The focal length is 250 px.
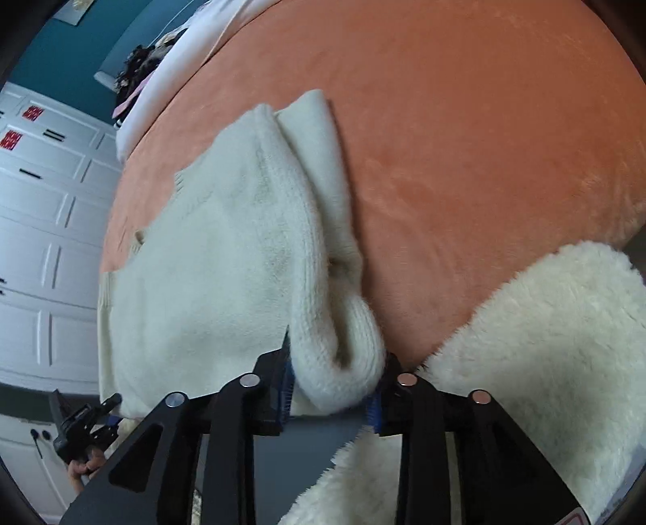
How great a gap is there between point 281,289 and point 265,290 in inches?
0.44

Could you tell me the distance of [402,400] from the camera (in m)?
0.071

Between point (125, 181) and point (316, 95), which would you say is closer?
point (316, 95)

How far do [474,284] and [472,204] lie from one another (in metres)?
0.041

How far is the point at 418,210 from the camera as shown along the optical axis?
0.122 metres

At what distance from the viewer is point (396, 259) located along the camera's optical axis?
0.402 ft

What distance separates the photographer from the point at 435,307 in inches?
4.24

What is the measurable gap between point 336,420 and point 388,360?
5.7 cm

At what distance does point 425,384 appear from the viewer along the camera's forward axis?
0.072 m

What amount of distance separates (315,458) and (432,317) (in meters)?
0.106

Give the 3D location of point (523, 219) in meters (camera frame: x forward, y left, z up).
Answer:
(0.092, -0.097, 0.025)

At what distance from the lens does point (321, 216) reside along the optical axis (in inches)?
5.07

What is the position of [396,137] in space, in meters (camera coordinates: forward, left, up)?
(0.138, -0.046, 0.084)

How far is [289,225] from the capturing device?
123 millimetres

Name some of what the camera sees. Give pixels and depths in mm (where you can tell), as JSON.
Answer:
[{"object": "bed", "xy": [485, 141], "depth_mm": 108}, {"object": "teal wall", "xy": [60, 49]}]

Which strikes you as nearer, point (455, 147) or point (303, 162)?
point (455, 147)

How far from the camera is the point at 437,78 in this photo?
0.132 metres

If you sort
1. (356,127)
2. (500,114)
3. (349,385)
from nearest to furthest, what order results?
(349,385) → (500,114) → (356,127)
